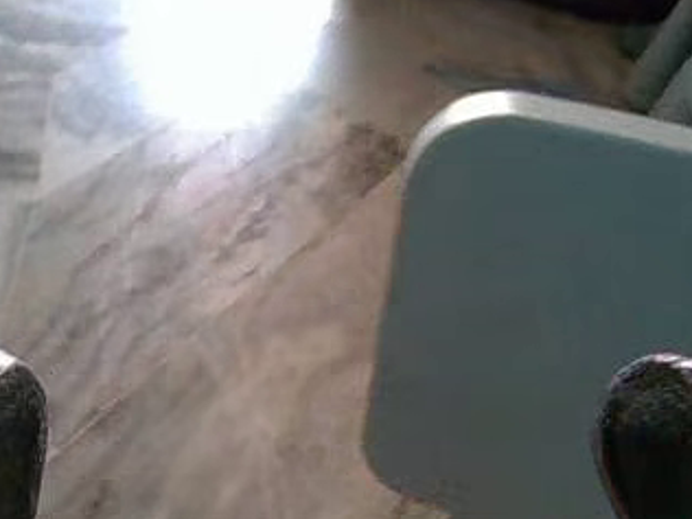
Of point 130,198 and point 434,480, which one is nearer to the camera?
point 434,480

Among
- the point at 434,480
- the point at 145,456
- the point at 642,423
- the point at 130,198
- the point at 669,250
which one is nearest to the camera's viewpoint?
the point at 642,423

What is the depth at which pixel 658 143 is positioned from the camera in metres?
0.32

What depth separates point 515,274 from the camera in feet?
1.14

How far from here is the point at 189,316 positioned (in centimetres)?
107.3

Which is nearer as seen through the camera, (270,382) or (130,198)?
(270,382)

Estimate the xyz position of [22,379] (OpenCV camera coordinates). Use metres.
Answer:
(-0.034, 0.013, 0.091)

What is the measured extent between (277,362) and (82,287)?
0.844ft

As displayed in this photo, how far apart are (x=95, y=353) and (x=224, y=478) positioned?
21.8 centimetres

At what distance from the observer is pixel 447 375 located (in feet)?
1.22

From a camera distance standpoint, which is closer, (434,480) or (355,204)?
(434,480)

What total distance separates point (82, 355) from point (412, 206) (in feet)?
2.43

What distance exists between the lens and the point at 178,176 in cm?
125.6

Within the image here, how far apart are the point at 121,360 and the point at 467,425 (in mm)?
693

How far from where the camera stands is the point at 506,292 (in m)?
0.35

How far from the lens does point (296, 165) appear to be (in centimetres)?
133.4

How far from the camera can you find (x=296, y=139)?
1.38m

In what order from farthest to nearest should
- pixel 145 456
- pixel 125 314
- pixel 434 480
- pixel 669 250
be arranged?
pixel 125 314 > pixel 145 456 > pixel 434 480 > pixel 669 250

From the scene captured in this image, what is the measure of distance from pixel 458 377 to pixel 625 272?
0.08 metres

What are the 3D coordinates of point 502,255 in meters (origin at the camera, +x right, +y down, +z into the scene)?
(0.059, -0.001, 0.343)

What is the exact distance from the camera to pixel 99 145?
1.27 m

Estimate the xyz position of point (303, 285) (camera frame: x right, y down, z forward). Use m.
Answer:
(-0.057, 0.036, 1.154)

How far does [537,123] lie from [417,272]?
7.1cm
